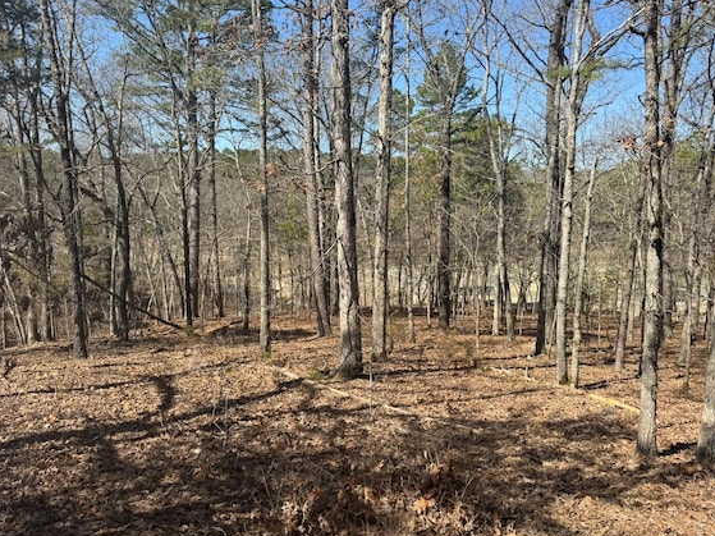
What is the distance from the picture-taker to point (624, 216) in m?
15.6

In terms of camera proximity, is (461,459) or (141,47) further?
(141,47)

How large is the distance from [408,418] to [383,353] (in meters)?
3.11

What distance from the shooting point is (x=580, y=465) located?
18.6ft

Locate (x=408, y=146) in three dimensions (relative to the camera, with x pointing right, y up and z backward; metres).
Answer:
(1.49, 3.53, -13.81)

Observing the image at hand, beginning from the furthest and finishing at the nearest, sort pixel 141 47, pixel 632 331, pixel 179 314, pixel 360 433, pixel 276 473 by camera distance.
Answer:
1. pixel 179 314
2. pixel 632 331
3. pixel 141 47
4. pixel 360 433
5. pixel 276 473

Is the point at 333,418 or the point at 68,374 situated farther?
the point at 68,374

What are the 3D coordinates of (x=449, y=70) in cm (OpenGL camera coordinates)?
(296, 632, -1527)

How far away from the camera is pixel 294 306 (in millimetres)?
25406

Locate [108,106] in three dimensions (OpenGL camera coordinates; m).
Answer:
(-8.34, 5.39, -16.04)

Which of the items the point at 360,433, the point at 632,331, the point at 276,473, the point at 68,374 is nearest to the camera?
the point at 276,473

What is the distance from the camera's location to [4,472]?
5.12 meters

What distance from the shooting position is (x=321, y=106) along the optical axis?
600 inches

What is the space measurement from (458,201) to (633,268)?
12.2 m

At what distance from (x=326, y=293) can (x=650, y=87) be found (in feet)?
39.8

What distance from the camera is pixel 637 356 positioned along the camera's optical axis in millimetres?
12947

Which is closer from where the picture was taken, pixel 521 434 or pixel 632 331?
pixel 521 434

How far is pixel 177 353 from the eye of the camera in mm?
11298

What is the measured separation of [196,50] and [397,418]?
12.7 m

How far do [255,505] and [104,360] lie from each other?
762 cm

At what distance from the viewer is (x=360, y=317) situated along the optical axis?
859 cm

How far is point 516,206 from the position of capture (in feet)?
69.2

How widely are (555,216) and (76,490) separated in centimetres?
1211
